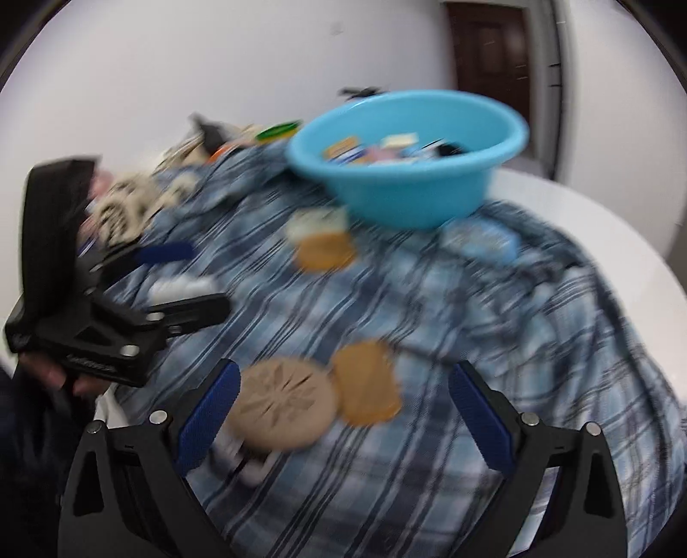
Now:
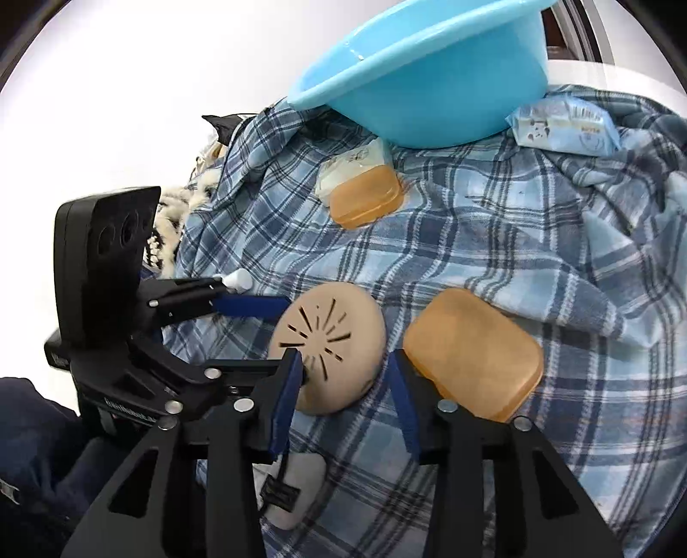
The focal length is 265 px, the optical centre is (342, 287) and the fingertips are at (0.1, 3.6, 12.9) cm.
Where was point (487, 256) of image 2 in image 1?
[401, 315]
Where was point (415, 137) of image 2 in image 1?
[374, 216]
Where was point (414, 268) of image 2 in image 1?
[352, 314]
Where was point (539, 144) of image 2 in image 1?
[455, 249]
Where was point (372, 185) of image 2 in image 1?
[333, 244]
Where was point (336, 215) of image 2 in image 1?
[300, 257]
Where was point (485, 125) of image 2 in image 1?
[426, 222]
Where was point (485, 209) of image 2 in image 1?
[406, 285]
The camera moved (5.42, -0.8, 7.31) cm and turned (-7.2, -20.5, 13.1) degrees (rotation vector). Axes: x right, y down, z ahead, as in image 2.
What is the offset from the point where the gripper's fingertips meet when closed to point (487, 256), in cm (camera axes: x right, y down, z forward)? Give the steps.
Same point in image 1: (401, 315)
Lens distortion: too large to triangulate
Estimated depth ≈ 12.5 cm
Right of the camera ≈ 7.7 cm
Down from the camera ≈ -1.7 cm
Offset = (right, down, depth) − fingertips = (7.7, -1.7, 12.5) − (0.1, 3.6, 12.9) = (7.6, -5.3, -0.4) cm
If I closed now, would that point be between the fingertips? no
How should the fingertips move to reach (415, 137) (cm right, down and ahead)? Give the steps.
Same point in image 1: (374, 216)
Lens distortion: too large to triangulate
Estimated depth ≈ 20.8 cm
Right of the camera ≈ 6.7 cm
Down from the camera ≈ -13.8 cm
Offset = (right, down, depth) − fingertips = (6.7, -13.8, 20.8) − (0.1, 3.6, 12.9) = (6.6, -17.4, 7.9) cm
If I closed now, would that point be between the fingertips? no
